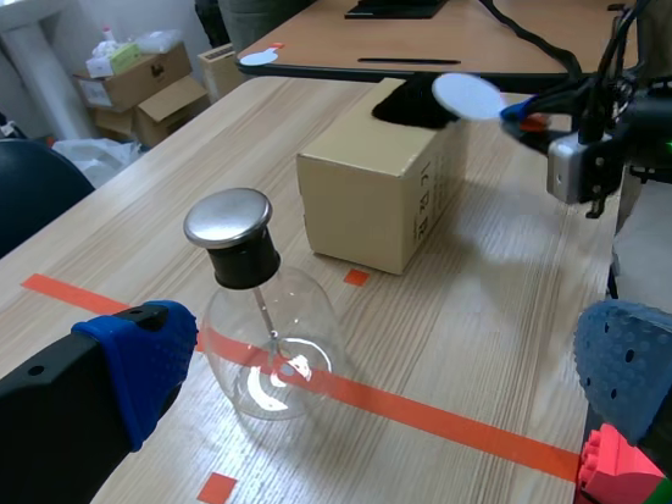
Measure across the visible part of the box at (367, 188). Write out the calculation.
True size ≈ 13.9 cm
Edges: (321, 253), (411, 127)
Size in the image = √((411 − 321)² + (253 − 127)²) = 155 px
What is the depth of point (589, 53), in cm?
71.2
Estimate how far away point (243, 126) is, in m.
0.67
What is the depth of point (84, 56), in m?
2.18
